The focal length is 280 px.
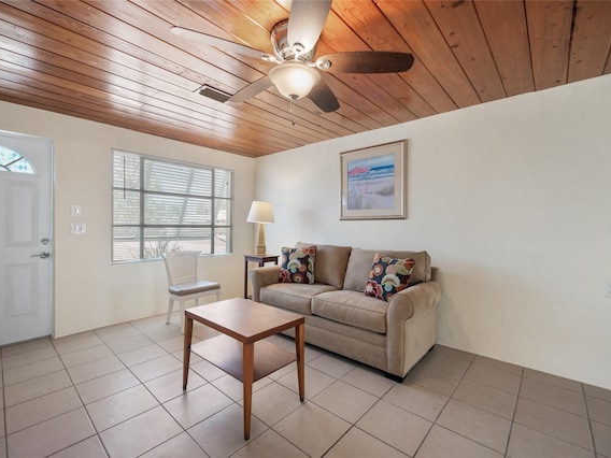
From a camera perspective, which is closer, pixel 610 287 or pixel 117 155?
pixel 610 287

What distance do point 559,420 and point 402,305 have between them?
1104mm

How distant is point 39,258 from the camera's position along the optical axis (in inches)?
113

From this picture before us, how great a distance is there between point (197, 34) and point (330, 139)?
257 cm

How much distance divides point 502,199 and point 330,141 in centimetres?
204

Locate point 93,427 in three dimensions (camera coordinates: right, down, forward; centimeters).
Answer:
(-125, 116, 165)

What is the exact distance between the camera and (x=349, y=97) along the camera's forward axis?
2399 millimetres

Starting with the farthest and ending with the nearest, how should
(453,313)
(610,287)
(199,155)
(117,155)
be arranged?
(199,155), (117,155), (453,313), (610,287)

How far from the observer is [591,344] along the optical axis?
2156 mm

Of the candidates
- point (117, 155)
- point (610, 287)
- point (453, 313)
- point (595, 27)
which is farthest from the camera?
point (117, 155)

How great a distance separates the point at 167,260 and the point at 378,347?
2563 mm

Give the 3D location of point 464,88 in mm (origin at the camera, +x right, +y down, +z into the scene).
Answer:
(1268, -1126, 2284)

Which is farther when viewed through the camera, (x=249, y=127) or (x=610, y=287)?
(x=249, y=127)

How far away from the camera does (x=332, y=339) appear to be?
253 centimetres

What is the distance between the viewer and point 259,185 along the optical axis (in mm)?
4688

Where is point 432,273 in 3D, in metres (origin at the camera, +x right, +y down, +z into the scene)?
(1.27, 0.44, 2.84)

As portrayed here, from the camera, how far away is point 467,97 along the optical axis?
2.45 metres

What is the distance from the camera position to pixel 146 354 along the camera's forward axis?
8.44ft

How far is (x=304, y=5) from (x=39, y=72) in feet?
7.19

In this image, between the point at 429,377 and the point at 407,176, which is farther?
the point at 407,176

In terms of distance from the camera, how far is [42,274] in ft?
9.54

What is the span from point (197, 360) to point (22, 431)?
3.60 feet

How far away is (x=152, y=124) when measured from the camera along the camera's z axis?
3146 mm
